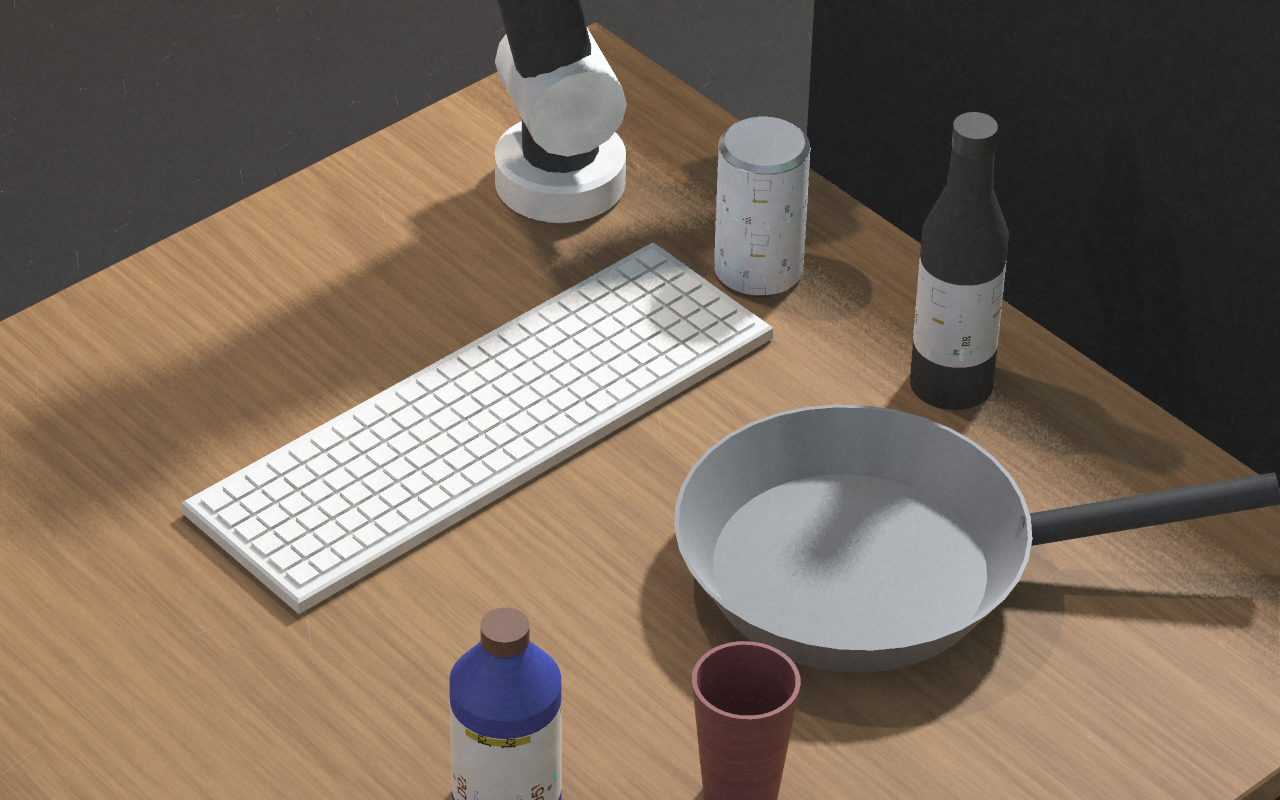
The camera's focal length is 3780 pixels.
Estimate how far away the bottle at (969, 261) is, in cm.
262.4
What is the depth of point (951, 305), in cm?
262.3
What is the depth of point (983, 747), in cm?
244.0
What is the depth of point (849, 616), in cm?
252.2
